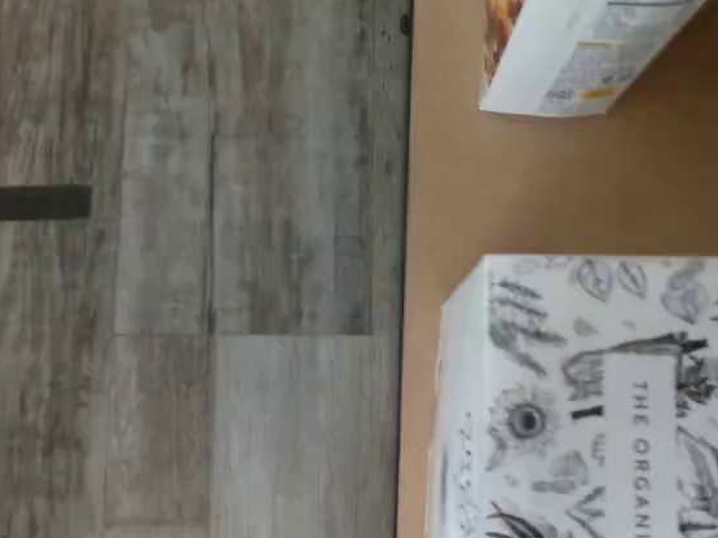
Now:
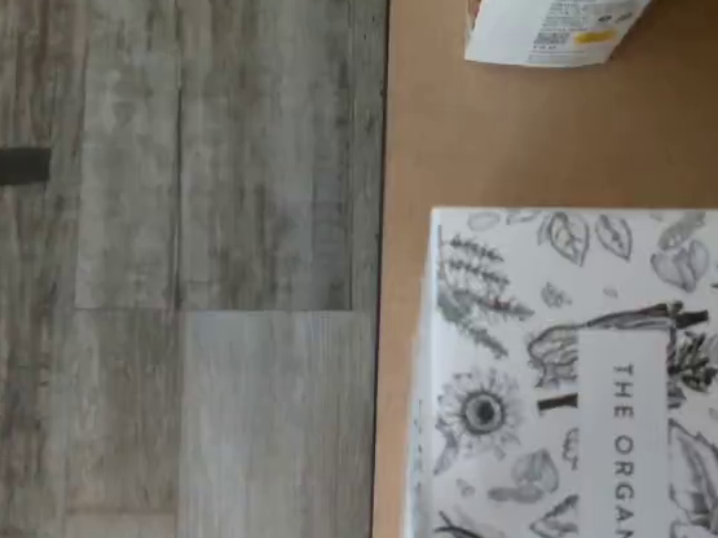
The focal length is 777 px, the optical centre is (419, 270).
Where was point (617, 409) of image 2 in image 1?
[635, 417]
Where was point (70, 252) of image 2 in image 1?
[110, 282]
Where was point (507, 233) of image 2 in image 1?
[545, 276]
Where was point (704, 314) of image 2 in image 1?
[704, 342]
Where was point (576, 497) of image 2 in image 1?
[603, 488]
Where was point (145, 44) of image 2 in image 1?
[180, 91]
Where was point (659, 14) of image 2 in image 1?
[653, 70]
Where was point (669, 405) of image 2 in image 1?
[677, 414]
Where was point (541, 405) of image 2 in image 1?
[574, 415]
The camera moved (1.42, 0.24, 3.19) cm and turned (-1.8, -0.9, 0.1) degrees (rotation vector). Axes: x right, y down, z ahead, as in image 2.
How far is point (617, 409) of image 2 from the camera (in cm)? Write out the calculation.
In image 1: (635, 417)
Lens distortion: small
Without the rotation = (635, 417) rotated by (1.8, 0.9, -0.1) degrees = (647, 392)
Disparity in x = 647 - 617 = 30 px
Pixels from centre = 647 - 419 = 228 px
Depth = (focal length * move right - pixels from centre * move ahead) / disparity = (777 * 1.42 - 228 * 3.19) / 30 = (1103.34 - 727.32) / 30 = 376.02 / 30 = 12.5 cm
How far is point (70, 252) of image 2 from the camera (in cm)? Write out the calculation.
In image 1: (110, 282)
Lens distortion: small
Without the rotation = (110, 282) rotated by (1.8, 0.9, -0.1) degrees = (124, 258)
Disparity in x = 124 - 70 = 54 px
Pixels from centre = 124 - 419 = -295 px
Depth = (focal length * move right - pixels from centre * move ahead) / disparity = (777 * 1.42 - (-295) * 3.19) / 54 = (1103.34 - (-941.05)) / 54 = 2044.39 / 54 = 37.9 cm
